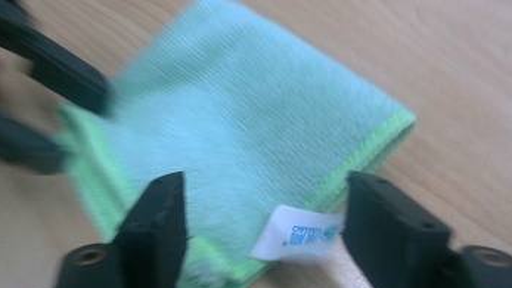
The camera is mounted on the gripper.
Query: Where along the depth axis is the towel, counting from the camera?
Result: 15.9cm
Query: Ignore everything else; how wide is the white tag?
Result: 2.6cm
